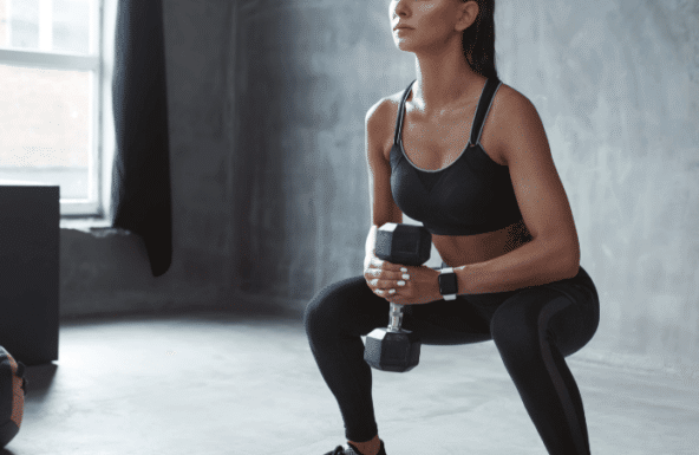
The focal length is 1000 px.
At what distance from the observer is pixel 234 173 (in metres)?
5.72

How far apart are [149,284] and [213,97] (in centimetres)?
111

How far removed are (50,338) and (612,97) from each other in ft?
7.89

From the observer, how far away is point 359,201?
5.02 meters

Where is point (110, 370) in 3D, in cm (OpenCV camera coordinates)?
(-90, 54, 376)

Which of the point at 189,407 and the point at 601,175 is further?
the point at 601,175

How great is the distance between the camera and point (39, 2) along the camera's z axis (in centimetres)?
517

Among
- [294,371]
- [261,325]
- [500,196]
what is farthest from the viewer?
[261,325]

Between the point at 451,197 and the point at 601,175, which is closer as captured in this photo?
the point at 451,197

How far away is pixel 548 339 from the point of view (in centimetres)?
193

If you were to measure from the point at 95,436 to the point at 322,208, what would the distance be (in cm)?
254

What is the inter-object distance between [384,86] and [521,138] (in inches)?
115

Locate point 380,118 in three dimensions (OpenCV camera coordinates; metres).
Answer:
(0.07, -0.26, 2.36)

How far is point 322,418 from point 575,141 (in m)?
1.77

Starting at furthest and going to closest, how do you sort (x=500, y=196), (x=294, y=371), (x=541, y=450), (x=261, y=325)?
(x=261, y=325)
(x=294, y=371)
(x=541, y=450)
(x=500, y=196)

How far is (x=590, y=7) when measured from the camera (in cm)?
409

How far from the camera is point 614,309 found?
13.3ft

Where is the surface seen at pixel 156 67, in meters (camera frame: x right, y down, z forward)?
(-0.99, -0.82, 5.19)

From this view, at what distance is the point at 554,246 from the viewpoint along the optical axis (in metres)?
1.97

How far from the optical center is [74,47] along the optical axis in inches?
210

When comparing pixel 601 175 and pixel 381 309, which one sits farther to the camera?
pixel 601 175

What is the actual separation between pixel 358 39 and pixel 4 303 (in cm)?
225

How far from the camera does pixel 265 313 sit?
17.6ft
